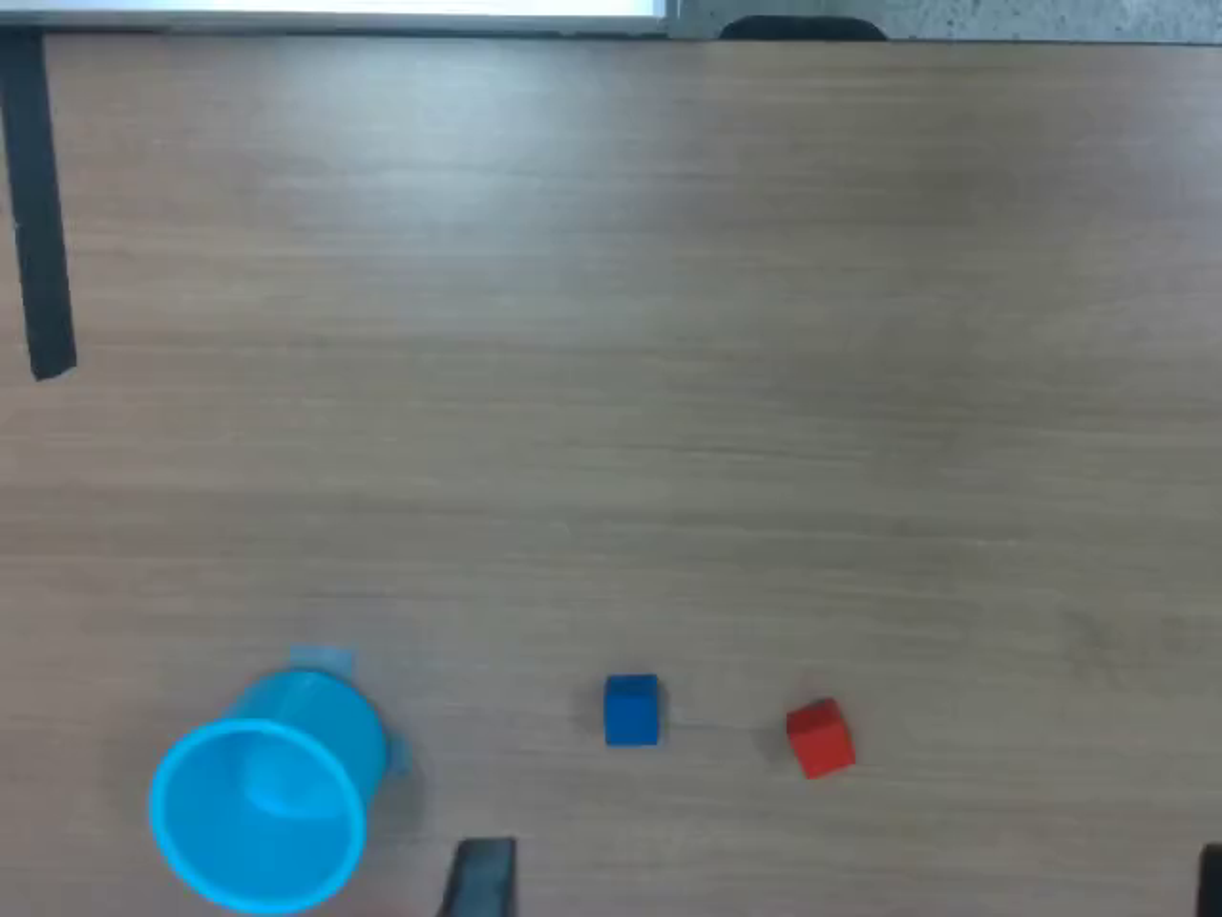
> Jaw opening for the blue cube near 634,696?
I'd estimate 2.7cm.
